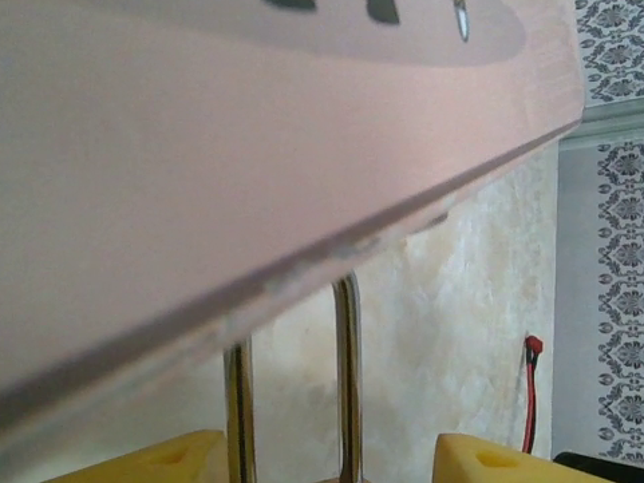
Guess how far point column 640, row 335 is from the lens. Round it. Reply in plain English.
Looks like 58 cm.
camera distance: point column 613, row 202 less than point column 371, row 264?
no
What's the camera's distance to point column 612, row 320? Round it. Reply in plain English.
60 cm, roughly.
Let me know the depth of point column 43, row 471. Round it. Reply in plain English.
It's 10 cm away.
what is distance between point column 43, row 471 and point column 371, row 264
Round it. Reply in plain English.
Roughly 15 cm.
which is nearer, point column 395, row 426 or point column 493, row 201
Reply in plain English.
Point column 395, row 426.
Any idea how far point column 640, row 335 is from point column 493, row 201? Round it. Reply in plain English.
Approximately 33 cm.
